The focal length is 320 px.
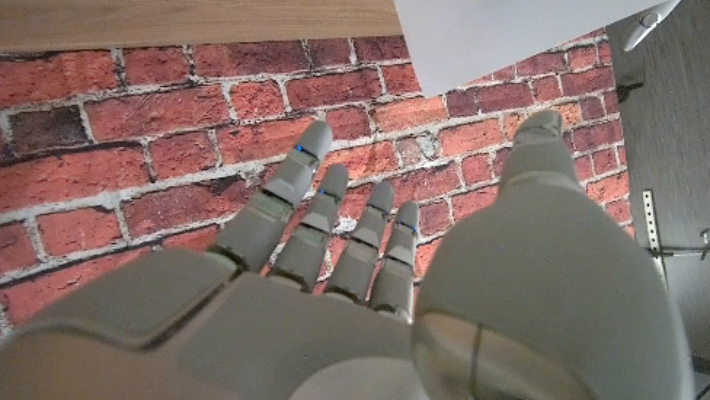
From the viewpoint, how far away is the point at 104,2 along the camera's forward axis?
1.432 ft

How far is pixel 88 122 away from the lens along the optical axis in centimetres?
51.1

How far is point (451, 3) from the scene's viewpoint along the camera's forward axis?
0.223 metres

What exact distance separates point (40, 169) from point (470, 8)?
58.3cm

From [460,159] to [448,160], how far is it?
0.105 feet

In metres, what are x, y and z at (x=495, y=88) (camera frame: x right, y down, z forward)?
(0.338, -0.247, 0.758)

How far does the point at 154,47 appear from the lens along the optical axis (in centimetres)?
54.3

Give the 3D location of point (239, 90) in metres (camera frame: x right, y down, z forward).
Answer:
(-0.192, -0.170, 0.578)

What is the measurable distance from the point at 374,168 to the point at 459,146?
0.688 ft

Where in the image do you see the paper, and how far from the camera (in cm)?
(552,2), 19.2 cm

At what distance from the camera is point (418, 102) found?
67.4 cm

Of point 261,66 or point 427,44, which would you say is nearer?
point 427,44

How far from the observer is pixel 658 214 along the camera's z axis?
158.6 cm

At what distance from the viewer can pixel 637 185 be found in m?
1.648

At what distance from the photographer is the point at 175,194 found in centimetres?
54.1

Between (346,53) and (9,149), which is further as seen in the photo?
(346,53)

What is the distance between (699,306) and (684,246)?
29.6 cm

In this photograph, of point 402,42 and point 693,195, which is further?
point 693,195
